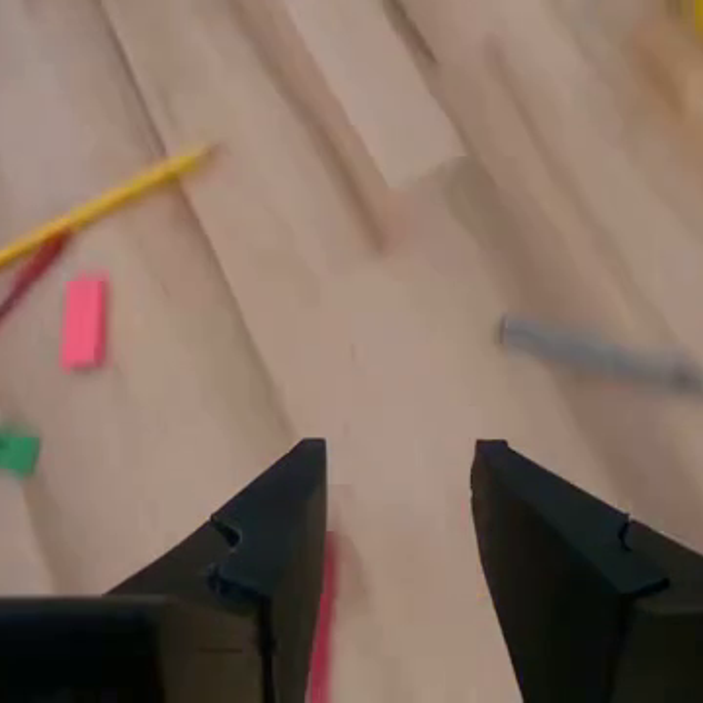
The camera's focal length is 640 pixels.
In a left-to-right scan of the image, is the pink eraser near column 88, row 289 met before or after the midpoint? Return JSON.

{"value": "before"}

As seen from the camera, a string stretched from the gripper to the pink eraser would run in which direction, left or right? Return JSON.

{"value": "left"}

